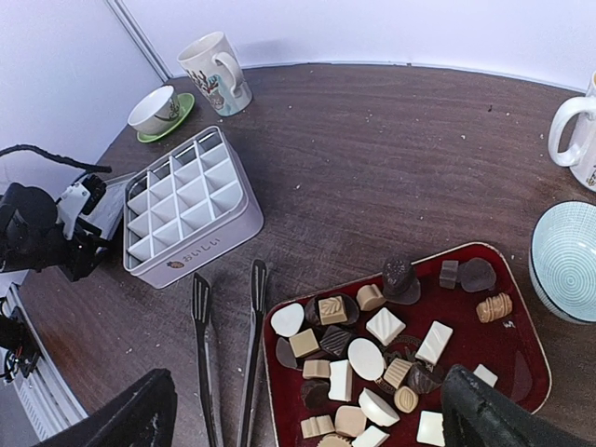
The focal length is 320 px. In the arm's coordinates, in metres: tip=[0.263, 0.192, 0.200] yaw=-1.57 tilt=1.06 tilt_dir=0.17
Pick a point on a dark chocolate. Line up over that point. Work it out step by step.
Dark chocolate: pixel (423, 382)
Spot straight below the gripper: (370, 404)
Offset right in the image: about 0.044 m
Offset up in the image: about 0.013 m
Image right, in the arm's axes = (cos(yaw), sin(yaw)) = (cos(-1.57), sin(-1.57)) = (0.001, -1.000)
Image up, in the arm's axes = (-sin(yaw), cos(yaw)) = (1.000, 0.001)
Move = offset right * image right + offset up * image up = 0.044 * (0.001, -1.000) + 0.013 * (1.000, 0.001) = (0.013, -0.044) m
Goal = tip + move = (0.263, 0.192) + (0.013, -0.044) = (0.276, 0.148) m
Length of the move = sqrt(0.013^2 + (-0.044)^2) = 0.046 m
Already lined up (within 0.02 m)? 0.046 >= 0.02, so no
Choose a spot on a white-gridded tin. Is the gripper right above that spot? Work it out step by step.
White-gridded tin: pixel (191, 207)
Spot straight below the gripper: (370, 404)
Offset right in the image: about -0.195 m
Offset up in the image: about 0.230 m
Image right, in the arm's axes = (cos(yaw), sin(yaw)) = (cos(-1.57), sin(-1.57)) = (0.001, -1.000)
Image up, in the arm's axes = (-sin(yaw), cos(yaw)) = (1.000, 0.001)
Move = offset right * image right + offset up * image up = -0.195 * (0.001, -1.000) + 0.230 * (1.000, 0.001) = (0.230, 0.195) m
Goal = tip + move = (0.263, 0.192) + (0.230, 0.195) = (0.493, 0.387) m
Length of the move = sqrt(0.230^2 + 0.195^2) = 0.302 m
Lined up (within 0.02 m)? 0.302 >= 0.02, so no
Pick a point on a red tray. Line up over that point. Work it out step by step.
Red tray: pixel (506, 345)
Spot straight below the gripper: (370, 404)
Offset right in the image: about 0.124 m
Offset up in the image: about 0.032 m
Image right, in the arm's axes = (cos(yaw), sin(yaw)) = (cos(-1.57), sin(-1.57)) = (0.001, -1.000)
Image up, in the arm's axes = (-sin(yaw), cos(yaw)) = (1.000, 0.001)
Move = offset right * image right + offset up * image up = 0.124 * (0.001, -1.000) + 0.032 * (1.000, 0.001) = (0.032, -0.124) m
Goal = tip + move = (0.263, 0.192) + (0.032, -0.124) = (0.295, 0.068) m
Length of the move = sqrt(0.032^2 + (-0.124)^2) = 0.128 m
Already lined up (within 0.02 m)? 0.128 >= 0.02, so no
